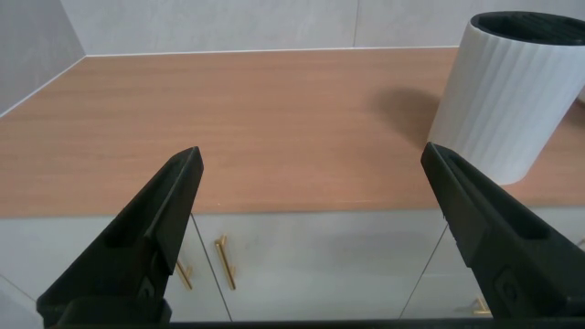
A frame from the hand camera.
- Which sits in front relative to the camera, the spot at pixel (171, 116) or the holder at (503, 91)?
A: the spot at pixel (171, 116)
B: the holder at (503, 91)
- B
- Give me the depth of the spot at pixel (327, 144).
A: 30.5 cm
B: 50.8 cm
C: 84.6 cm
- B
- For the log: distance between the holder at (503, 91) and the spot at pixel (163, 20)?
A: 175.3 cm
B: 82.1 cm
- B
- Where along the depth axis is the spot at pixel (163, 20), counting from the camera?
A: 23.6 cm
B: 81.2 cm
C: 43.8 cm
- B
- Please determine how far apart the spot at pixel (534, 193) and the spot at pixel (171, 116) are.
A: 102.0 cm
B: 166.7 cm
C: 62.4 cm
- C
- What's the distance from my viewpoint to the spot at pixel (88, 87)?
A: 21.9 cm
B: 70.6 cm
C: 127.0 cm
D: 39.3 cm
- B
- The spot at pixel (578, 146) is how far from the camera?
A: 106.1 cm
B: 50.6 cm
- B
